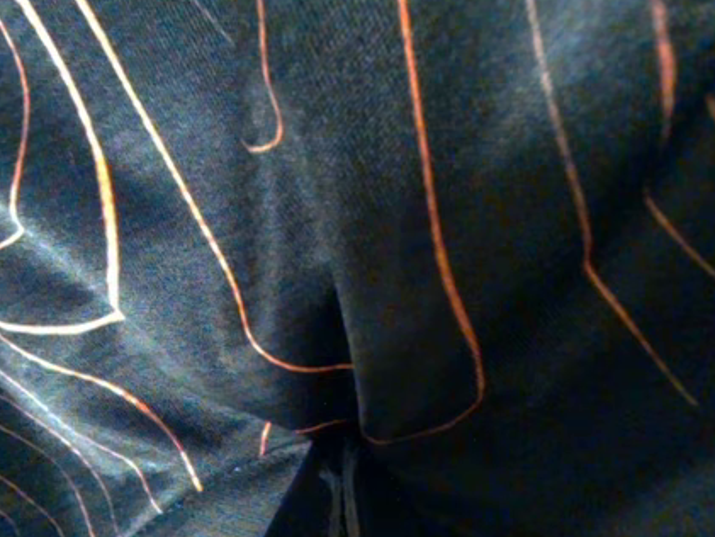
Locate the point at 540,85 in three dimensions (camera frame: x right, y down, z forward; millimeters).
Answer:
(27, -27, 81)

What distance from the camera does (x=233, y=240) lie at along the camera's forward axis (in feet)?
0.331

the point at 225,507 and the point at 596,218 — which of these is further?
the point at 225,507

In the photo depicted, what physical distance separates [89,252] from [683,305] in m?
0.107

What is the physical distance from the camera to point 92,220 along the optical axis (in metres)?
0.108

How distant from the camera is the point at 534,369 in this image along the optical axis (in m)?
0.094

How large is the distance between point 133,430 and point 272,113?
71 millimetres

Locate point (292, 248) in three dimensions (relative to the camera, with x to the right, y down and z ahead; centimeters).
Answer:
(-1.2, -0.3, 9.8)

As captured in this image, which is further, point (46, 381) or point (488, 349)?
point (46, 381)

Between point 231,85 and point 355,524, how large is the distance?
0.074m

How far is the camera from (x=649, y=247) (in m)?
0.085

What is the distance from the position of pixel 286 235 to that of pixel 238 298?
0.050ft

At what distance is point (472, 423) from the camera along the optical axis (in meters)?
0.097

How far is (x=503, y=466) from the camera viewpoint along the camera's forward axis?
0.095m

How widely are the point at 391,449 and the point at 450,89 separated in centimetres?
6.2

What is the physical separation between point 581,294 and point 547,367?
0.013 meters

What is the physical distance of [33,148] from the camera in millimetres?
109

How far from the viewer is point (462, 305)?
9.3cm

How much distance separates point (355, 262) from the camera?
0.313 feet

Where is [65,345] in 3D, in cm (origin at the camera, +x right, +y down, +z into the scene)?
(-6.1, 1.6, 11.3)
